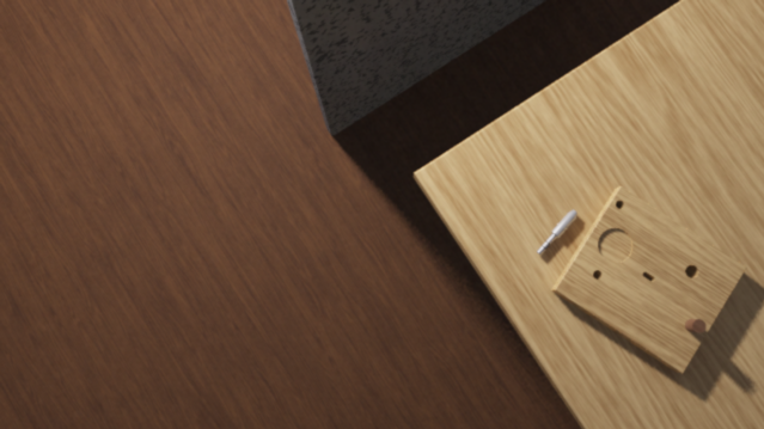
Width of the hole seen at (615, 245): 0.041m
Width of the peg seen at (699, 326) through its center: 0.015m
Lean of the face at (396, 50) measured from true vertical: 0 deg
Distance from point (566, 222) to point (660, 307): 0.143m
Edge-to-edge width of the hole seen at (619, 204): 0.010m
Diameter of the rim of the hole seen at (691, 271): 0.015m
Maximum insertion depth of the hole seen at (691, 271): 0.017m
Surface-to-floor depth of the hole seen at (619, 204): 0.019m
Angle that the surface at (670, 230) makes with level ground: 0 deg
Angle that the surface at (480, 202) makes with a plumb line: 90 deg
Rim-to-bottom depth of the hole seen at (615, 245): 0.003m
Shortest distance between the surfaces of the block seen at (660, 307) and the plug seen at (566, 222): 0.021m
